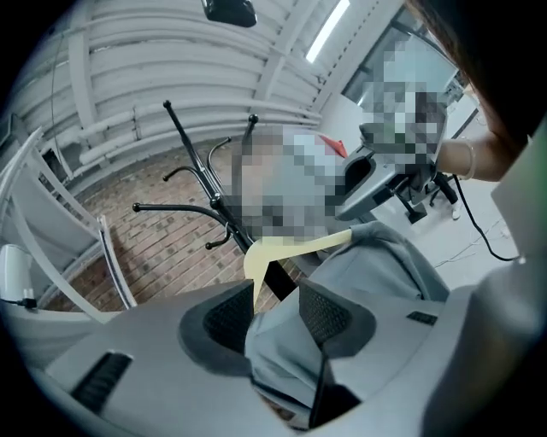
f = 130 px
**Given the spot at pixel x=388, y=178 and the spot at pixel x=200, y=280, return the one farther from the camera. Reply in plain English.**
From the camera's viewpoint, the farther of the spot at pixel x=388, y=178 and the spot at pixel x=200, y=280 is the spot at pixel x=200, y=280.

**Does the spot at pixel x=189, y=149 lie beyond 0.1m of the camera?**
yes

**Which sits in front relative to the camera, the spot at pixel x=162, y=249 or the spot at pixel x=345, y=113? Reply in plain English.**
In the comparison between the spot at pixel x=162, y=249 and the spot at pixel x=345, y=113, the closer to the camera is the spot at pixel x=162, y=249.

**I want to know how far the spot at pixel x=302, y=105 is from the camera. Round it. Reply in plain English.**
The spot at pixel x=302, y=105 lies at roughly 2.12m from the camera.

